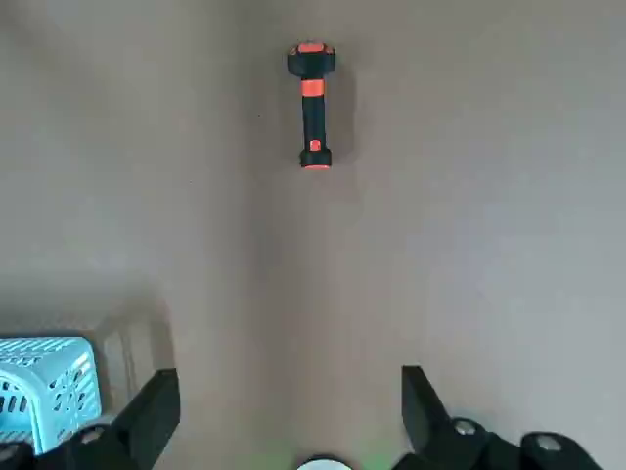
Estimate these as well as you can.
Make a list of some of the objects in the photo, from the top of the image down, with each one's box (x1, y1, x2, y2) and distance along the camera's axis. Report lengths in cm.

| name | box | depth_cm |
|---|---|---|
| black and orange flashlight | [288, 42, 335, 169] | 51.3 |
| light blue plastic basket | [0, 337, 102, 454] | 55.5 |

